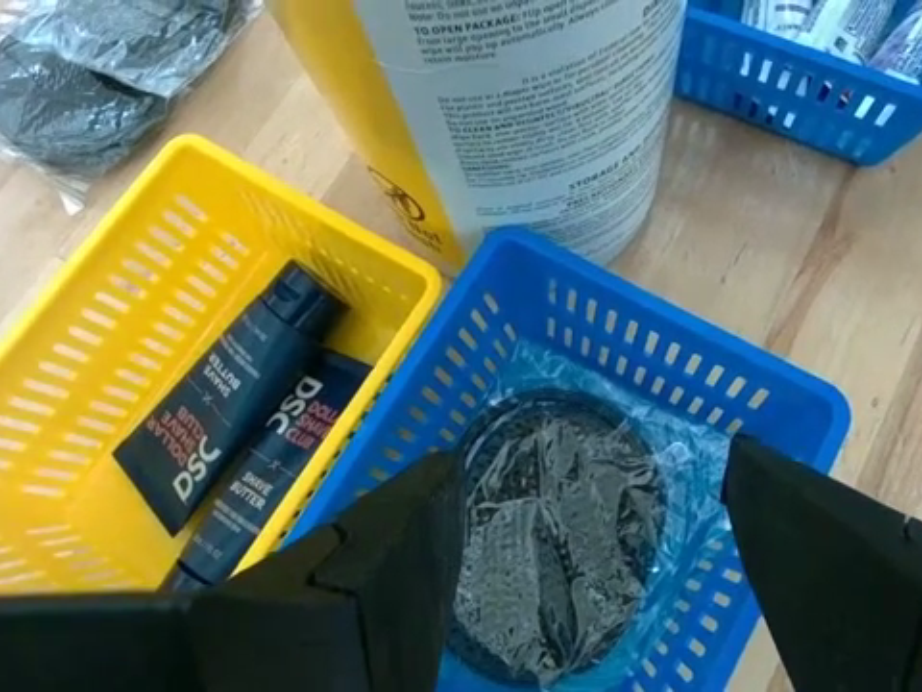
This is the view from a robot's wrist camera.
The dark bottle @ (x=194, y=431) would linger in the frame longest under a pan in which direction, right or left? left
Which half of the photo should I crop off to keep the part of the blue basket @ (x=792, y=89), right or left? left
